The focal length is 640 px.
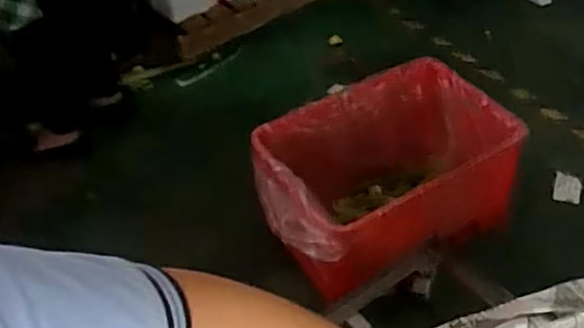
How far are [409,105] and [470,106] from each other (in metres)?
0.170

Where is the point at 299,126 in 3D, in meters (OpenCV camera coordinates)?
(0.023, -0.101, 1.744)

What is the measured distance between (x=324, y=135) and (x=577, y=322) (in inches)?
51.00

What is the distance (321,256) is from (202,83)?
1.271m

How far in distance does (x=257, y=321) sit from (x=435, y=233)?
1240 millimetres

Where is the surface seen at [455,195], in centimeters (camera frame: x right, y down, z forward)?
(38.4, 7.4, 147.5)

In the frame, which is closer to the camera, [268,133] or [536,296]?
[536,296]

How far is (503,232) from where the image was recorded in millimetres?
1869

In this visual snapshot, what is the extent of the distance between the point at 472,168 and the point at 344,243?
13.59 inches

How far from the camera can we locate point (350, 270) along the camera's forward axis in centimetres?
151.4

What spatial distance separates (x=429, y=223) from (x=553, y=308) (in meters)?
0.997

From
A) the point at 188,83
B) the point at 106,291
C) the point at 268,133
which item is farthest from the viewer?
the point at 188,83

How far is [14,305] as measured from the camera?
282 mm

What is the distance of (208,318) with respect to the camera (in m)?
0.391

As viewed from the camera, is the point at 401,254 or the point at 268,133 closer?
the point at 401,254

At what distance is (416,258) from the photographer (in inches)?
62.39

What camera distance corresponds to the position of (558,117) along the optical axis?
2102 mm

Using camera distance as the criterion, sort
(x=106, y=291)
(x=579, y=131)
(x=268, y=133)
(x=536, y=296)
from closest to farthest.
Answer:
1. (x=106, y=291)
2. (x=536, y=296)
3. (x=268, y=133)
4. (x=579, y=131)

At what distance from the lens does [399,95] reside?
5.847 ft

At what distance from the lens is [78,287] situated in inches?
12.58

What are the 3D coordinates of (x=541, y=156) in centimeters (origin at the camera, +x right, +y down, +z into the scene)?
(79.1, -2.4, 195.7)

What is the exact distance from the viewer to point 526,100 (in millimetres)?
2124

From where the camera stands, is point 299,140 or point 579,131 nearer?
point 299,140
